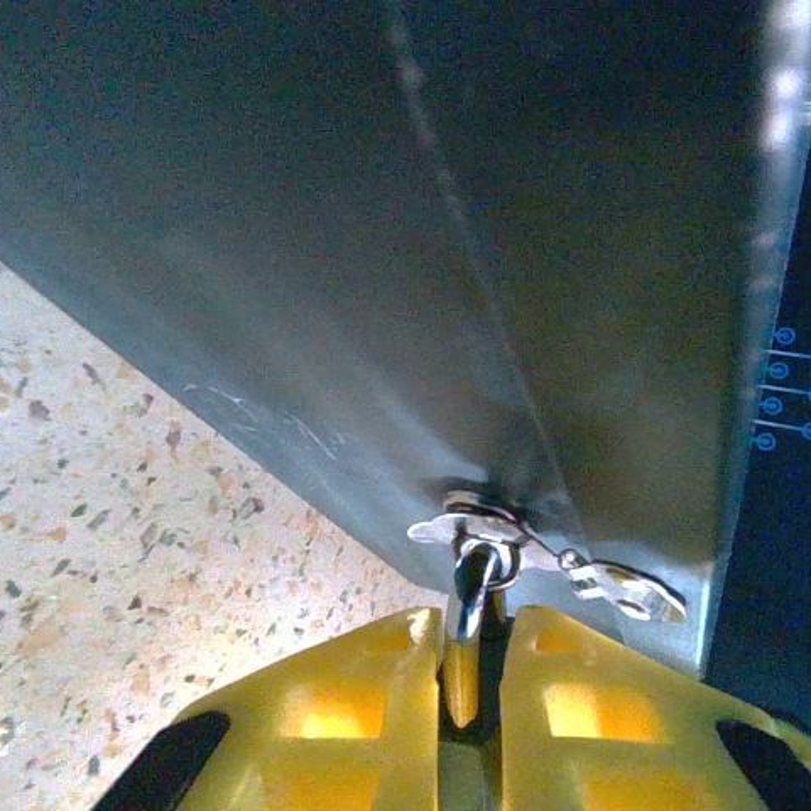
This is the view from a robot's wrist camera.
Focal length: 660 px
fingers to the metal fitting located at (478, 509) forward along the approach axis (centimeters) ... 1.3
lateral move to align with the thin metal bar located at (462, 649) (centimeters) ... 0.1 left
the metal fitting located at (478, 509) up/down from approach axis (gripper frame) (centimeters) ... 1.5 up
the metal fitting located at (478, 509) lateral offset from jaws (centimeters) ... 0.1 right
